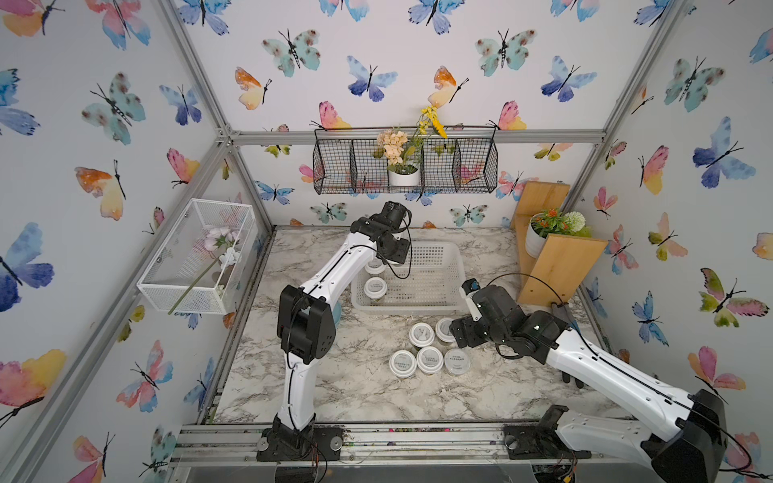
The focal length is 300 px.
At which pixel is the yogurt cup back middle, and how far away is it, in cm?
(420, 334), 87.1 cm
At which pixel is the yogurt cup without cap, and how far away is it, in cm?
(457, 361), 83.8 cm
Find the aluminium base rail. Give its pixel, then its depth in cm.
(398, 445), 76.3 cm
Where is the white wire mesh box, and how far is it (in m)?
(207, 256), 0.750 m
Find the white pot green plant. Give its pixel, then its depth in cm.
(540, 224), 94.3 cm
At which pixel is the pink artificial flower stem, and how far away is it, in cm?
(222, 244), 76.6 cm
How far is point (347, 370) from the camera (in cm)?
87.5
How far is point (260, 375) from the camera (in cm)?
86.7
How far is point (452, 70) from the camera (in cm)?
83.7
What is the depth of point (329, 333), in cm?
56.0
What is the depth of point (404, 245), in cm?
82.7
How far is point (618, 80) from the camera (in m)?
0.850
